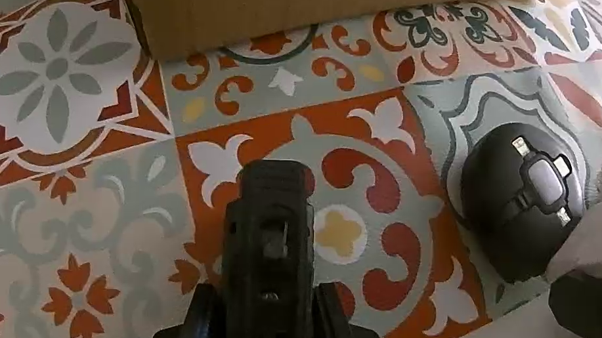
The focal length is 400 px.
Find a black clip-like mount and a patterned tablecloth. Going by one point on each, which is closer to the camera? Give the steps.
Black clip-like mount: pixel (268, 268), depth: about 8.7 cm
Patterned tablecloth: pixel (53, 169), depth: about 14.0 cm
Compare the depths: 8.7 < 14.0
Closer: black clip-like mount
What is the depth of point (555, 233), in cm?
11.4
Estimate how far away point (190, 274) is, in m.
0.131
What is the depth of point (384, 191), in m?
0.143
